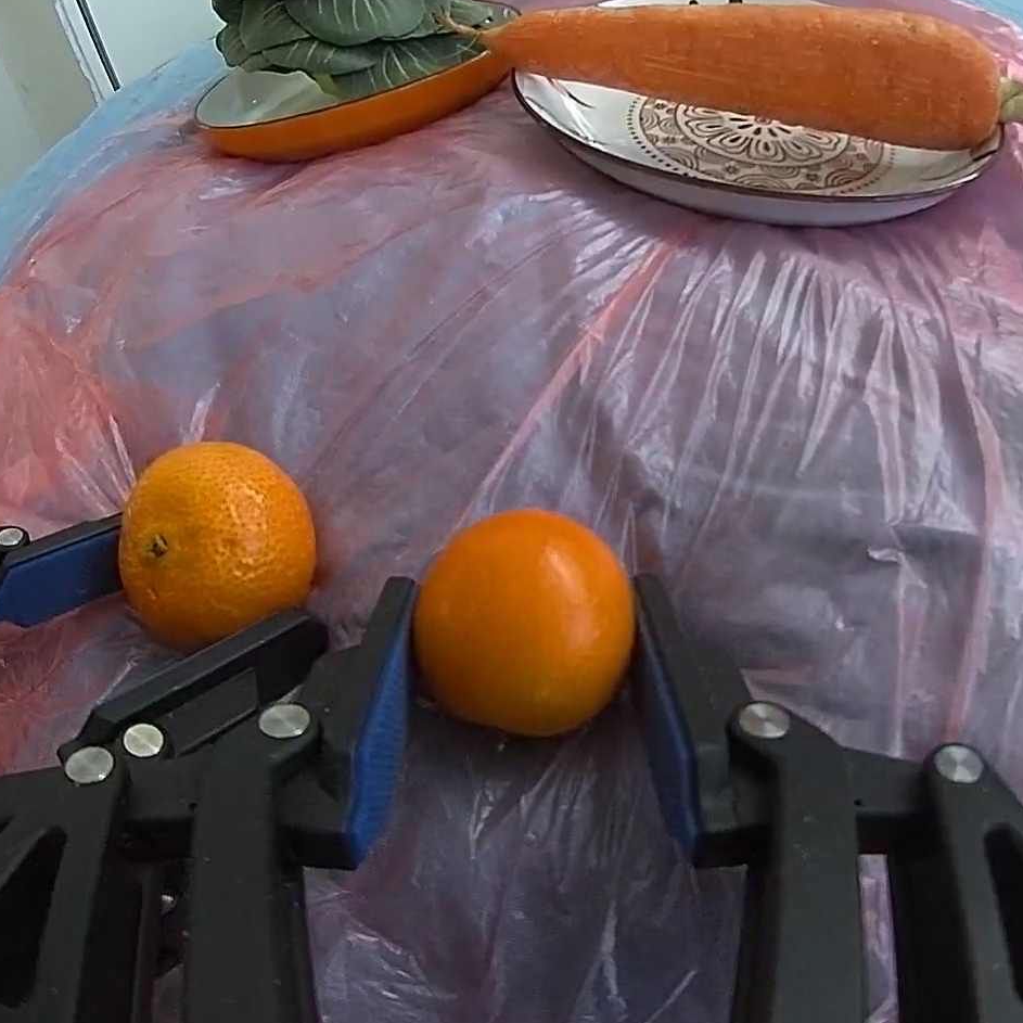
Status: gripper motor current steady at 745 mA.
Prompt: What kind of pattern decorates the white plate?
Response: A brown floral medallion pattern

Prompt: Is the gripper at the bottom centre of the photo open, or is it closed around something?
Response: The gripper is closed around a round orange fruit.

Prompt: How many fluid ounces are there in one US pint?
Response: 16 US fluid ounces

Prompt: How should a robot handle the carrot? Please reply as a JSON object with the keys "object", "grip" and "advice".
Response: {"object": "carrot", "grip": "firm but gentle", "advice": "Grasp it across the thick part near its centre of mass and lift it slowly to keep it level."}

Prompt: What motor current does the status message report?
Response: The status message reports a motor current of 745 mA.

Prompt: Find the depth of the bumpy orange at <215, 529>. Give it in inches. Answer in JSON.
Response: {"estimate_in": 4.5}

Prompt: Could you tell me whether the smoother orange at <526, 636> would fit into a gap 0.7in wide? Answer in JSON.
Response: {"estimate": false}

